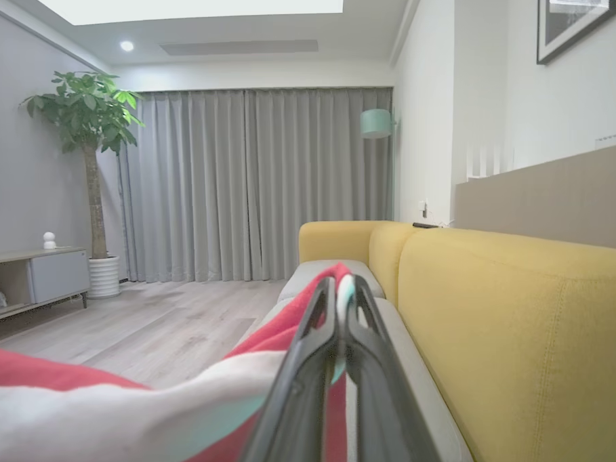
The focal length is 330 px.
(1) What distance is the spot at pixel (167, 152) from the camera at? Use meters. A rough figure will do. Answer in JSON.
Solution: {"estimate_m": 3.7}
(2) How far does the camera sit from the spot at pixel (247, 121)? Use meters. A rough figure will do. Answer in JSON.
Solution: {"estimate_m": 3.6}
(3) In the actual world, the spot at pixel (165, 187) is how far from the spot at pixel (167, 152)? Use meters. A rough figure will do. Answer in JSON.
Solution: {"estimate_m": 0.4}
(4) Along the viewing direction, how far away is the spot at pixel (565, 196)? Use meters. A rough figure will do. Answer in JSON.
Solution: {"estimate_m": 0.8}
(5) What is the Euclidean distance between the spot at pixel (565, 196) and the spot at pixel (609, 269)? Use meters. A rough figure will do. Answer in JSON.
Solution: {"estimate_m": 0.5}
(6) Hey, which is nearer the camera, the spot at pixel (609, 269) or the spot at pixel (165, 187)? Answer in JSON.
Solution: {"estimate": "spot at pixel (609, 269)"}
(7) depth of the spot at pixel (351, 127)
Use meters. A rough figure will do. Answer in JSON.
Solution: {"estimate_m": 3.6}
